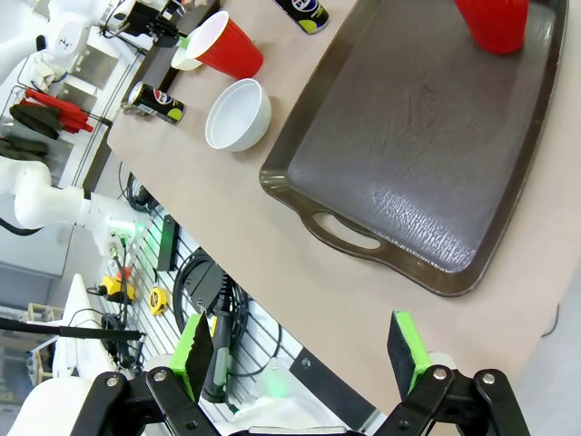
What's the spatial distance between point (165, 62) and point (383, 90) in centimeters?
~68.8 cm
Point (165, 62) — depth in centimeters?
That's 78.1 cm.
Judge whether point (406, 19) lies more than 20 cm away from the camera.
Yes.
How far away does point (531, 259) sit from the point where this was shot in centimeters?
Roughly 22.9 cm from the viewpoint.
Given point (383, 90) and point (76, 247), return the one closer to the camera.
It looks like point (383, 90) is nearer.
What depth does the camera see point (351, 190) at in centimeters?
The camera is 35.3 cm from point (351, 190).
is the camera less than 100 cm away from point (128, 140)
Yes.
